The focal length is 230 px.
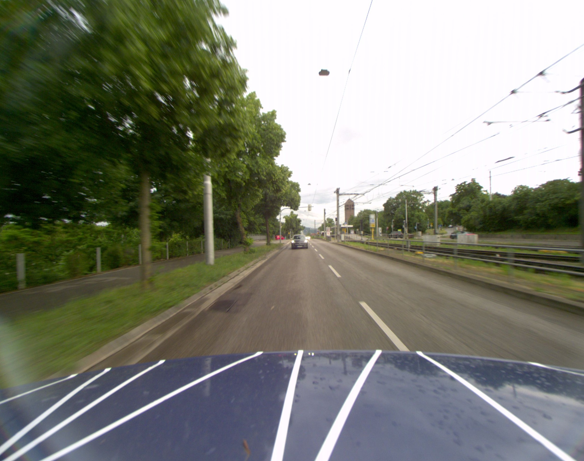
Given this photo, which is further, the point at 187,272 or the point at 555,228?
the point at 555,228

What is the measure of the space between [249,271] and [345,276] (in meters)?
4.15

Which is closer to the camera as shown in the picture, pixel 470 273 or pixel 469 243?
pixel 470 273

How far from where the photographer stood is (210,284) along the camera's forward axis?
22.5 ft

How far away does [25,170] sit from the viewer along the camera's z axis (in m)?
6.47

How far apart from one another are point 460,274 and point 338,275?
4069mm

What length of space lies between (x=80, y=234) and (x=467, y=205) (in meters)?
60.3

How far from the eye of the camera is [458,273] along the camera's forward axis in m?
7.54

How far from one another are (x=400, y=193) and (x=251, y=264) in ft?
259

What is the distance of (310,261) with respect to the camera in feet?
44.9

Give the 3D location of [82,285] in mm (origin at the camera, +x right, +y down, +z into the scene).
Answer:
(-7133, 1864, 8137)

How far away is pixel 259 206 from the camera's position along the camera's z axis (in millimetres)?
27099

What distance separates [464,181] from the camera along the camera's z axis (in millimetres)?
49848

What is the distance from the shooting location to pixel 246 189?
53.3 feet

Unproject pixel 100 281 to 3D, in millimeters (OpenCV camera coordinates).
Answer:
(-6886, 1863, 8606)

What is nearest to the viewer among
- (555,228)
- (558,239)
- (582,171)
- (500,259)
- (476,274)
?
(476,274)

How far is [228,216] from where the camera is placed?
24.4m

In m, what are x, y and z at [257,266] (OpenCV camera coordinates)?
(-1.71, 1.80, 11.48)

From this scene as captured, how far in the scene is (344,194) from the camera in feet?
110

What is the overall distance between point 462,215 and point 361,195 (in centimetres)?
2864

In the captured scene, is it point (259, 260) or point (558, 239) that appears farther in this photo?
point (558, 239)

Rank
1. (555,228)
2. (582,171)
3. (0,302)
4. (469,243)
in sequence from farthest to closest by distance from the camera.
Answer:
(555,228)
(469,243)
(582,171)
(0,302)

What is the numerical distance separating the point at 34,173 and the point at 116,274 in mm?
4834
